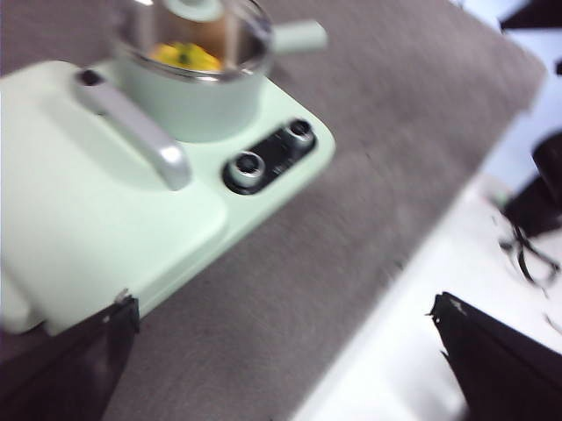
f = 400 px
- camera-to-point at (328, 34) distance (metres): 0.688
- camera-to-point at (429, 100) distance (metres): 0.652
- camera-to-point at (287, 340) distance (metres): 0.390
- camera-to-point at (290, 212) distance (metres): 0.472
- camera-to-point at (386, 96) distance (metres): 0.633
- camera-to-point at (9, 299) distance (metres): 0.283
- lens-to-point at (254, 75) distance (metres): 0.388
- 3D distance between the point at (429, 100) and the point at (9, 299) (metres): 0.616
